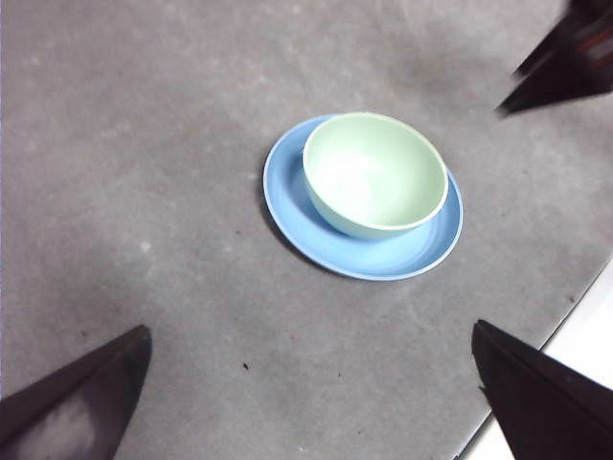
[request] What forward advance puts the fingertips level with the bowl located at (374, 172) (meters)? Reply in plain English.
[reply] Approximately 0.352 m.
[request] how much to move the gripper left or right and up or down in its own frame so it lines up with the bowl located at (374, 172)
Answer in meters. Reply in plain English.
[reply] Move the gripper 0.064 m right and 0.034 m down.
